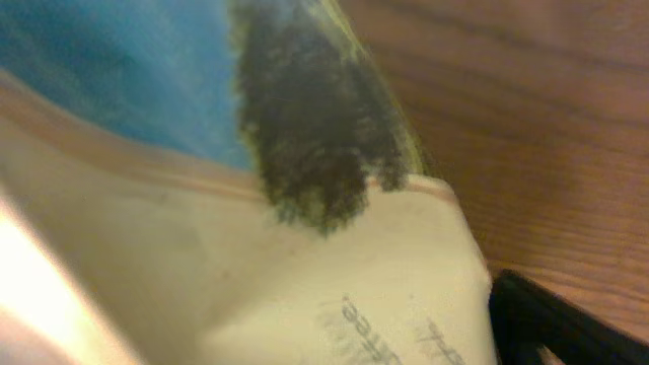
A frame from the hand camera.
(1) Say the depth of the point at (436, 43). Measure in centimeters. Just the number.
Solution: 18.6
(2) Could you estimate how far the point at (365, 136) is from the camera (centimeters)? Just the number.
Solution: 18.9
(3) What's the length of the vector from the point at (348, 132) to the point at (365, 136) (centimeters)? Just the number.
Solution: 1.0
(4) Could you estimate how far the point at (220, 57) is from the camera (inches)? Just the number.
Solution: 7.8
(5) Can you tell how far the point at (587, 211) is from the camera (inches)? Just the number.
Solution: 6.9
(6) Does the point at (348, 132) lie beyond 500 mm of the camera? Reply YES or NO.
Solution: NO
